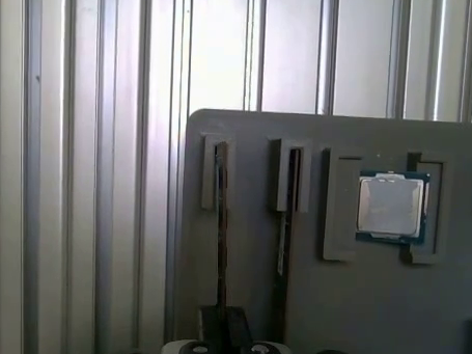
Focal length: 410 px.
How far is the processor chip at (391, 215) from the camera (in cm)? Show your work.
Physical size ≈ 3.6 cm
Endpoints: (390, 242), (394, 172)
Apparent size = √((394 − 390)² + (242 − 172)²) = 70 px
Distance from the camera = focal length × physical size ÷ apparent size = 410 × 3.6 ÷ 70 = 21.1 cm
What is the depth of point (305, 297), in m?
0.22
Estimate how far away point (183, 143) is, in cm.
22.0
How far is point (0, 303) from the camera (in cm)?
22.4
